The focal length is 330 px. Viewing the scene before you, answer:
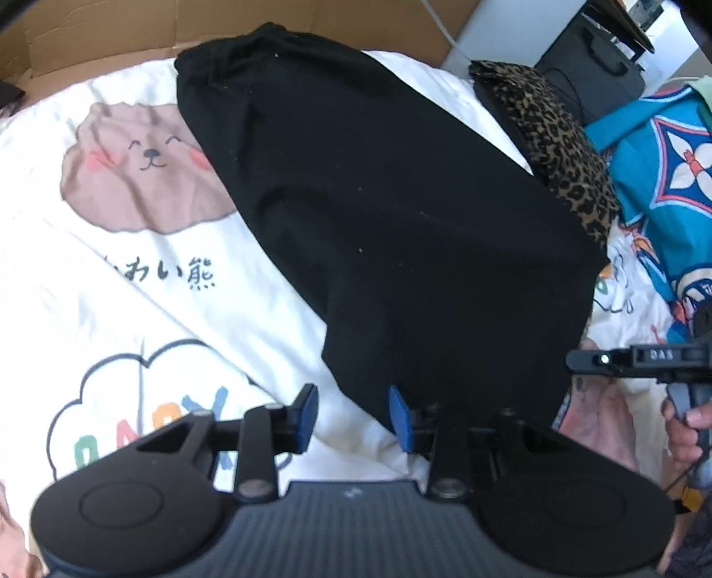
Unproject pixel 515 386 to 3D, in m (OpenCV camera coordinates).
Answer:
(0.133, 0.063, 0.240)

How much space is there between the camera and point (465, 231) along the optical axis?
0.279m

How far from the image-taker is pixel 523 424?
8.6 centimetres

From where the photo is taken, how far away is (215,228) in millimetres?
230

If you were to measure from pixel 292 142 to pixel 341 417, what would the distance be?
23.0 cm

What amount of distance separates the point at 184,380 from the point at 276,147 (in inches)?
7.92

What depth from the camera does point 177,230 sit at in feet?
0.723

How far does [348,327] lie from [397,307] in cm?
3.9

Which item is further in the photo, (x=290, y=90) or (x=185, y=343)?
(x=290, y=90)

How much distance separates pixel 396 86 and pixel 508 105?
6.64 inches

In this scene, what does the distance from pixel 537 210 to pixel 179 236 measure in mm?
369

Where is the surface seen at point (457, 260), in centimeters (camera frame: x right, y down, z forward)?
(8.8, -4.0, 26.4)

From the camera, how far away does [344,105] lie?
11.76 inches

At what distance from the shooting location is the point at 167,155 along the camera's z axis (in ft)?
0.788

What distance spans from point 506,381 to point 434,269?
0.354 feet

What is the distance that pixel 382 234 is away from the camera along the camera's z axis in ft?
0.828

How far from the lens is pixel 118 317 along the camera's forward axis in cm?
18.3

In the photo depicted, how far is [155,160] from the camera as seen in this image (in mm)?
235

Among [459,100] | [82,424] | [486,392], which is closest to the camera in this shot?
[82,424]

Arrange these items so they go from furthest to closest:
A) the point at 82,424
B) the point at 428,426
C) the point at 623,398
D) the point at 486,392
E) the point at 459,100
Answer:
1. the point at 459,100
2. the point at 623,398
3. the point at 486,392
4. the point at 82,424
5. the point at 428,426

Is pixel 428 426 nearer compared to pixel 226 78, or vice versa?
pixel 428 426

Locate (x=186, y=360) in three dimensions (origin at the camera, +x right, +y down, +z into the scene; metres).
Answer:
(-0.107, 0.033, 0.191)

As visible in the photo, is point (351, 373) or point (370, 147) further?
point (370, 147)
